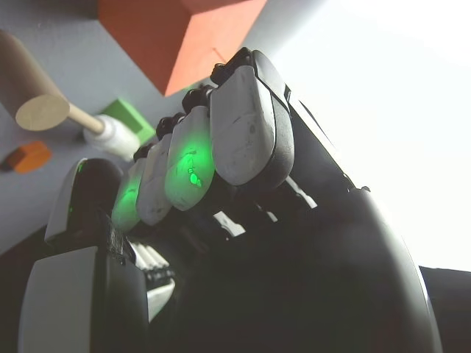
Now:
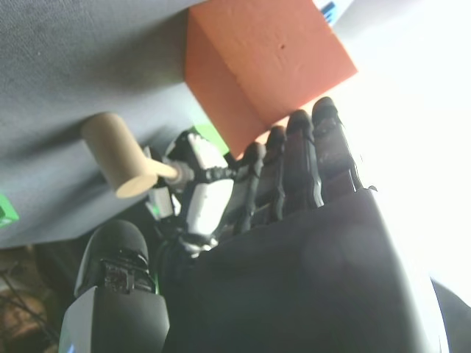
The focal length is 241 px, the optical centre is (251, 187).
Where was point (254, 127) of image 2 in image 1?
[177, 25]
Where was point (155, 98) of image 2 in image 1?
[63, 33]
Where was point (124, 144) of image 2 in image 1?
[24, 62]
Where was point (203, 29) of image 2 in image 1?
out of view
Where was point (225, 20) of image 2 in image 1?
out of view
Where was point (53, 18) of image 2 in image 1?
out of view
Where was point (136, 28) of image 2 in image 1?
out of view
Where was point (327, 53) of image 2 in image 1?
out of view
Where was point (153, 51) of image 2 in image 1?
out of view
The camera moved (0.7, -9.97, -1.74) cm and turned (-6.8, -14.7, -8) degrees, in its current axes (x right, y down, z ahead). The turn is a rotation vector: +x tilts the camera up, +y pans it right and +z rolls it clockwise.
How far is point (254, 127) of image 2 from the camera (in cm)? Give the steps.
In image 1: (177, 25)
Lens distortion: small
With the camera's turn undone = (177, 25) rotated by (6.8, 14.7, 8) degrees = (263, -19)
Disparity in y = -19 - 127 = -146 px
Pixels from centre = -19 - 187 = -206 px
Depth = (focal length × move down - pixels from centre × move ahead) / disparity = (241 × (-9.97) - (-206) × (-1.74)) / (-146) = (-2402.77 - 358.44) / (-146) = -2761.21 / (-146) = 18.9 cm
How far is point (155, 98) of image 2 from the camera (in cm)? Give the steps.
In image 1: (63, 33)
Lens distortion: small
With the camera's turn undone = (63, 33) rotated by (6.8, 14.7, 8) degrees = (159, -5)
Disparity in y = -5 - 98 = -103 px
Pixels from centre = -5 - 187 = -192 px
Depth = (focal length × move down - pixels from centre × move ahead) / disparity = (241 × (-9.97) - (-192) × (-1.74)) / (-103) = (-2402.77 - 334.08) / (-103) = -2736.85 / (-103) = 26.6 cm
